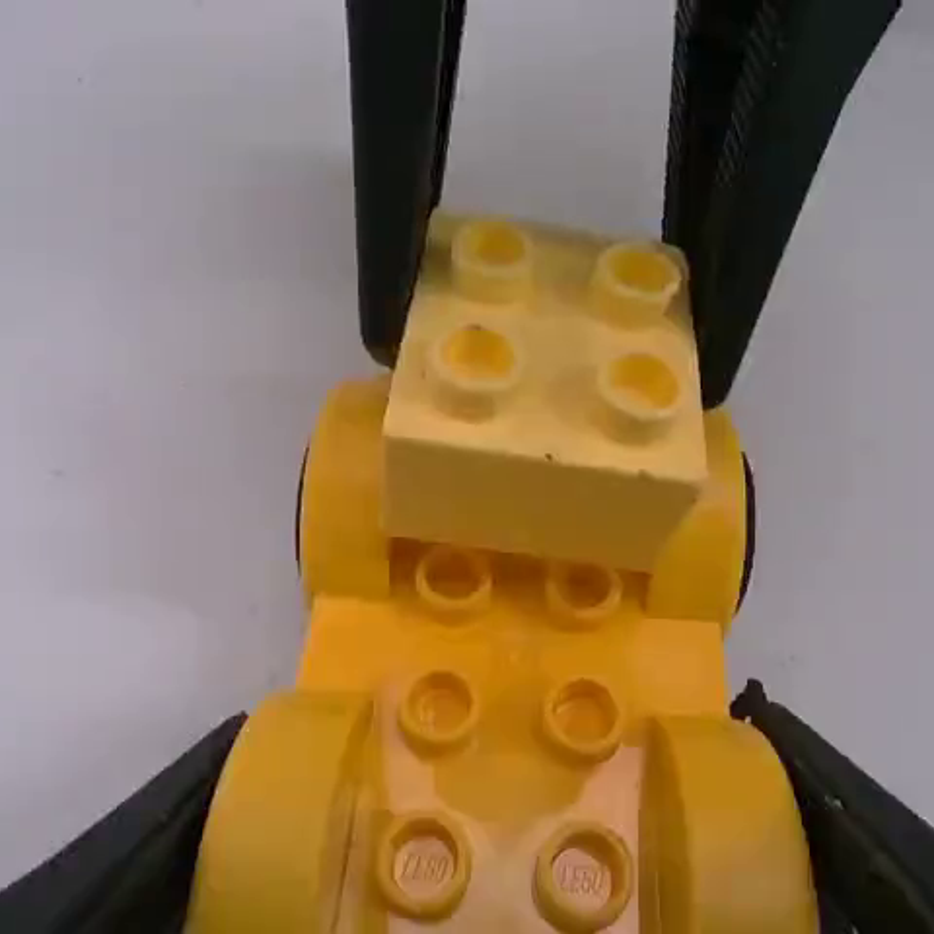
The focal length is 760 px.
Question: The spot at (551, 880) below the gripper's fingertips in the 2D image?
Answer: yes

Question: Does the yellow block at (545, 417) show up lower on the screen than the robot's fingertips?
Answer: no

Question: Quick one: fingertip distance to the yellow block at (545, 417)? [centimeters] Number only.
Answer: 4.4

